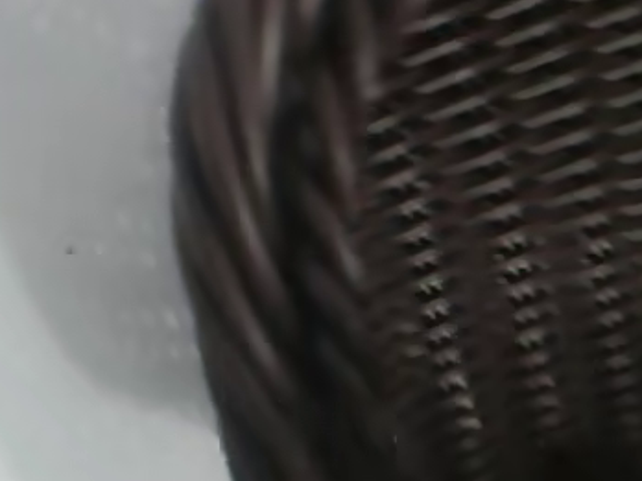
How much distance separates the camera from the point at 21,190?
0.206m

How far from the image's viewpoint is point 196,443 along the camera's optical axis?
23.7 cm

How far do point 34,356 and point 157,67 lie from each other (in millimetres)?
72

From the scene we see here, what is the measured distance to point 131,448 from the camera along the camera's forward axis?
23.0 centimetres

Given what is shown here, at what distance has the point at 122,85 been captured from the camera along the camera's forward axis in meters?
0.210

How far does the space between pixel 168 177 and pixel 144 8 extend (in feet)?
0.123

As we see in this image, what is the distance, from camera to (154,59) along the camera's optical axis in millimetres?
211

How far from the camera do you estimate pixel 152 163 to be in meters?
0.216

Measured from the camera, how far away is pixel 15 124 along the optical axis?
20.2 cm

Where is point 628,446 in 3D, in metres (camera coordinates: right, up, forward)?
(0.086, -0.058, 0.277)

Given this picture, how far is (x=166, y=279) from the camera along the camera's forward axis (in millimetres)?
223

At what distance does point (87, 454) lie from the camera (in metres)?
0.225

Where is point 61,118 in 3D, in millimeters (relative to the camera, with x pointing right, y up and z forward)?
(-57, 27, 206)

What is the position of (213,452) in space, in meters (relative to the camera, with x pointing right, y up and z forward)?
(-0.027, -0.054, 0.240)
